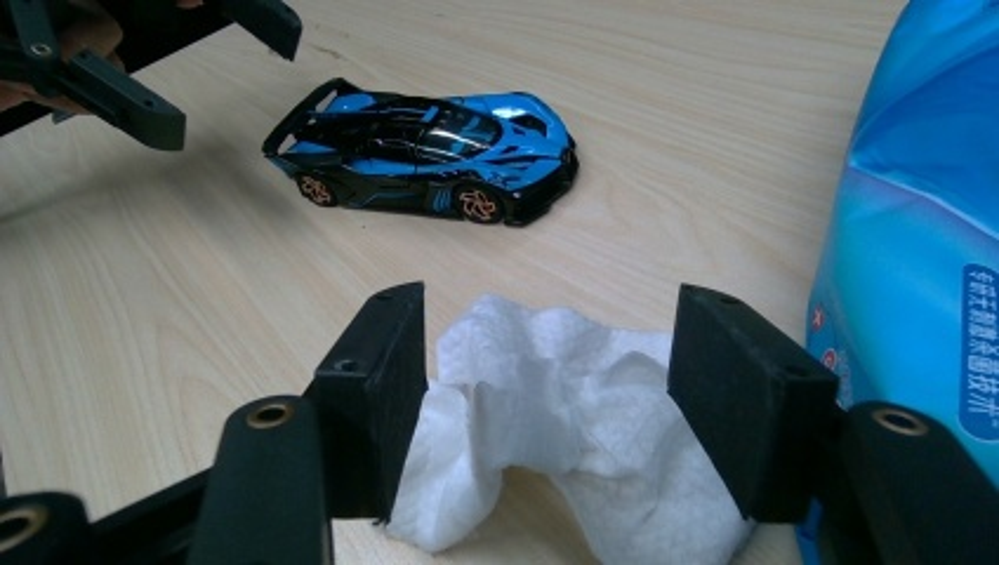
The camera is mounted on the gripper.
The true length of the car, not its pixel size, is 6.0 in.
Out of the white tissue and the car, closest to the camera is the white tissue.
